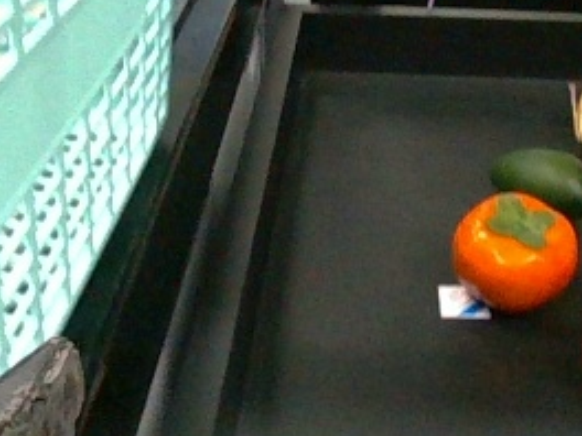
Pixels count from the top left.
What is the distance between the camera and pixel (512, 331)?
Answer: The camera is 62.5 cm from pixel (512, 331).
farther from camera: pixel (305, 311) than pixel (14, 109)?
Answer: Yes
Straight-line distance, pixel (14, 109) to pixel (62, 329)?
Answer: approx 12.2 cm
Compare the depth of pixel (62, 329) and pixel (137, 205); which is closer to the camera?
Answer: Pixel (62, 329) is closer to the camera.
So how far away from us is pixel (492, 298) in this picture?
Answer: Depth: 62.1 cm.
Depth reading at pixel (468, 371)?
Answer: Roughly 59.3 cm.
